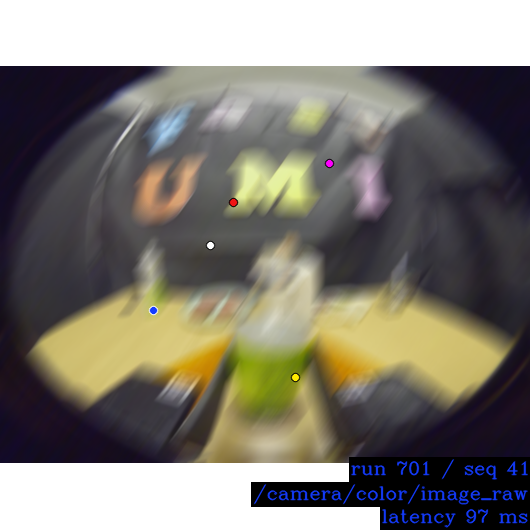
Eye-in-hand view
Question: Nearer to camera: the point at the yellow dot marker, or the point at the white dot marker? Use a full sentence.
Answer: Of the point at the white dot marker and the point at the yellow dot marker, the one nearer the lens is the point at the yellow dot marker.

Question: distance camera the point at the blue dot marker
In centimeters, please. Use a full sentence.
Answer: The range from the camera to the point at the blue dot marker is 44.6 cm.

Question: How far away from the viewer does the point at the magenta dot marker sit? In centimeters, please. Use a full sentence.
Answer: The point at the magenta dot marker has a depth from the camera of 65.5 cm.

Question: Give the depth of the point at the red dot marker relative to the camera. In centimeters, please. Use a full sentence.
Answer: In this image, the depth of the point at the red dot marker is roughly 66.2 cm.

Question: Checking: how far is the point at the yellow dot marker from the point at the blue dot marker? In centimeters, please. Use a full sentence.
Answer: The 3D distance between the point at the yellow dot marker and the point at the blue dot marker comes to 50.6 cm.

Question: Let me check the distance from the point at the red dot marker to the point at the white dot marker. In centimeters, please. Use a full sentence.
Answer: A straight line from the point at the red dot marker to the point at the white dot marker would be 21.2 cm long.

